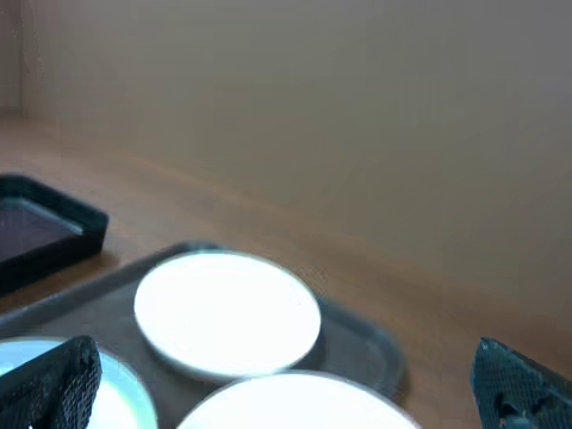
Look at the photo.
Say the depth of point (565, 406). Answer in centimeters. Somewhere near 6.4 centimeters.
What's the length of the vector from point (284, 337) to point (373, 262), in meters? ~0.260 meters
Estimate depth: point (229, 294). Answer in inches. The camera is 16.9 inches from point (229, 294).
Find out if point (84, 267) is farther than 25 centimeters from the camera Yes.
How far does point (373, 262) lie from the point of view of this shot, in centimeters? 59.7 centimeters or so.
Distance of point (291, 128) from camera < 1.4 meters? Yes.
